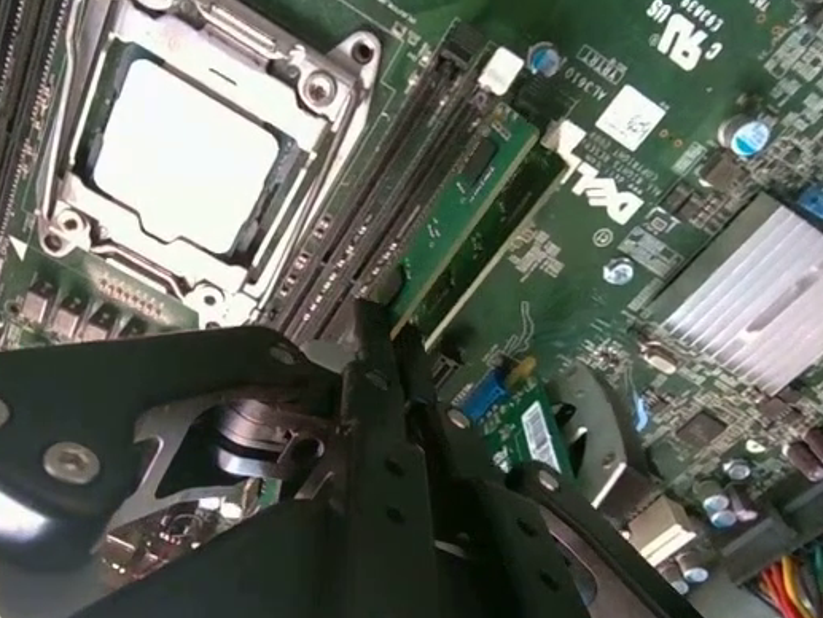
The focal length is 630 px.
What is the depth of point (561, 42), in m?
0.152
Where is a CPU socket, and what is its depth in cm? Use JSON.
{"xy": [214, 131], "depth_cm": 16.6}
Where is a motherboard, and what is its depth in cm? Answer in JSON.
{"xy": [588, 193], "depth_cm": 17.1}
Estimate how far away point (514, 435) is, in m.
0.176
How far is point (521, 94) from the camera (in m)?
0.159
